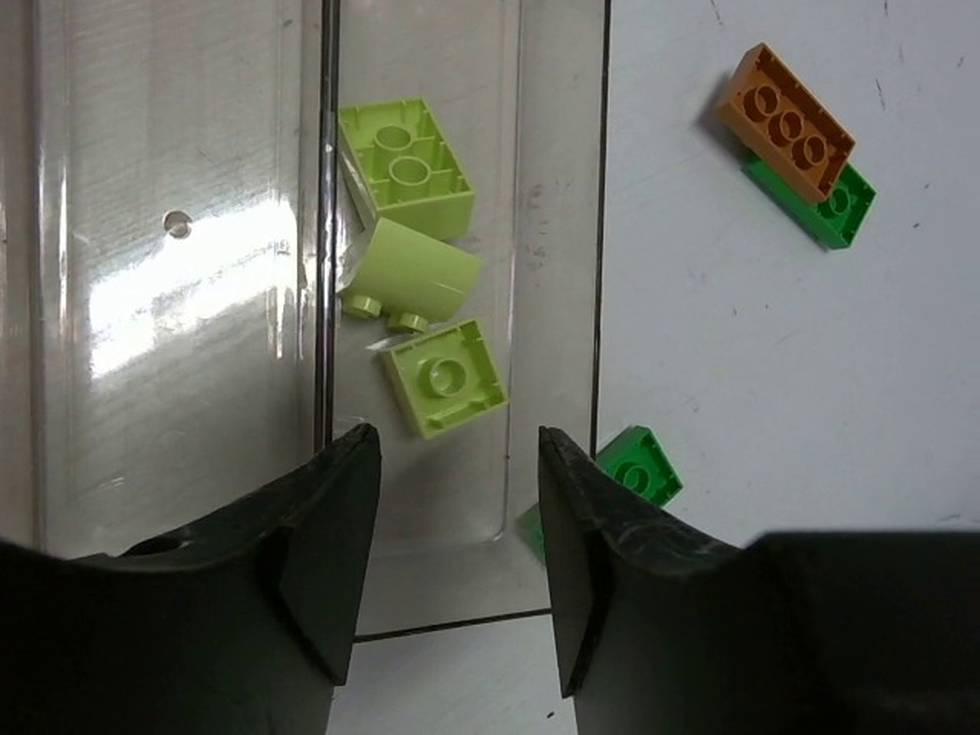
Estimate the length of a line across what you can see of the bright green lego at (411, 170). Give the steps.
True size ≈ 3.6 cm
Edges: (346, 179), (460, 164)
Size in pixels = √((460 - 346)² + (179 - 164)²) = 115 px
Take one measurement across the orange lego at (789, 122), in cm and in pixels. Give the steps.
True size ≈ 3.4 cm
Edges: (758, 154), (814, 98)
Size in pixels = √((814 - 758)² + (154 - 98)²) = 79 px
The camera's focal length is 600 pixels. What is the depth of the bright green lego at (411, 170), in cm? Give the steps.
Depth = focal length · true size / size in pixels = 600 · 3.6 / 115 = 18.8 cm
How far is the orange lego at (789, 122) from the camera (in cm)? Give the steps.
Depth = focal length · true size / size in pixels = 600 · 3.4 / 79 = 25.8 cm
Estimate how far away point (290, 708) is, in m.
0.083
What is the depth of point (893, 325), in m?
0.305
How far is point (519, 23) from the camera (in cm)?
22.6
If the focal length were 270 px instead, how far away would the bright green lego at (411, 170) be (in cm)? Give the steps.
Depth = focal length · true size / size in pixels = 270 · 3.6 / 115 = 8.5 cm
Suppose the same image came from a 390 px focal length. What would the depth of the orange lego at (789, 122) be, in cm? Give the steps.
Depth = focal length · true size / size in pixels = 390 · 3.4 / 79 = 16.8 cm
